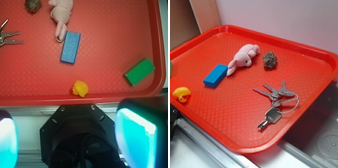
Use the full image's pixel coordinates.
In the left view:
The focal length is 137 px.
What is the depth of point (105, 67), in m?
0.283
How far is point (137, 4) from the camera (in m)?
0.293
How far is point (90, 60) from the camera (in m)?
0.282
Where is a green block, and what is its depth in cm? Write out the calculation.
Position in the image: (139, 71)
Opposite edges: (127, 81), (151, 62)
Size in the image = √((151 - 127)² + (81 - 62)²) = 31 px
Real size ≈ 6.5 cm
Distance = focal length · real size / size in the image = 137 · 6.5 / 31 = 28.7 cm
